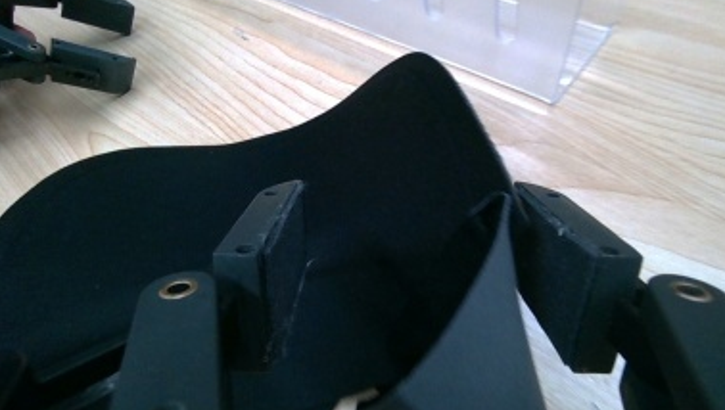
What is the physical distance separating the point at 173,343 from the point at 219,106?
205mm

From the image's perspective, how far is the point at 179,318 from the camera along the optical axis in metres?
0.06

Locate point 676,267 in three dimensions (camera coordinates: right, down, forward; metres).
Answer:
(0.115, 0.023, 0.149)

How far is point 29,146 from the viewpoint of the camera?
25.1 centimetres

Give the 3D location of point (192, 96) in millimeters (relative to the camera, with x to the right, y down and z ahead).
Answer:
(-101, -65, 249)

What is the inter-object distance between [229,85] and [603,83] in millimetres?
203

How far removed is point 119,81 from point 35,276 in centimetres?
12.3

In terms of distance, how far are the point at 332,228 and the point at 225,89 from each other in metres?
0.12

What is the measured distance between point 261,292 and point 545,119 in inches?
6.62

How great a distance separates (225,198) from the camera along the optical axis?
199 mm

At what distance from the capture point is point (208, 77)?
0.26m

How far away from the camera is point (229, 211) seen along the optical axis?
0.639 ft

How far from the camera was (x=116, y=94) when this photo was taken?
0.858ft

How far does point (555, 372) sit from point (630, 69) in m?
0.15

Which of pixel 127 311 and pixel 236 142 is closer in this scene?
pixel 127 311

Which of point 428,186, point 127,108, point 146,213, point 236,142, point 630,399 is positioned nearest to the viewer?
point 630,399

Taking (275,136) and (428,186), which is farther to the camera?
(275,136)

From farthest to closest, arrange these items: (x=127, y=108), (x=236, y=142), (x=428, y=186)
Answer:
(x=127, y=108) > (x=236, y=142) > (x=428, y=186)

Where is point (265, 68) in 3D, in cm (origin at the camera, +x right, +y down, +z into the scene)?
(-5.8, -8.2, 25.0)

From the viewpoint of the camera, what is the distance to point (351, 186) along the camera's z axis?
0.609ft

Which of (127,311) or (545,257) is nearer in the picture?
(545,257)

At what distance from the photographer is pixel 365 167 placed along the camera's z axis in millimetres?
186

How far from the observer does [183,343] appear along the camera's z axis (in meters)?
0.06
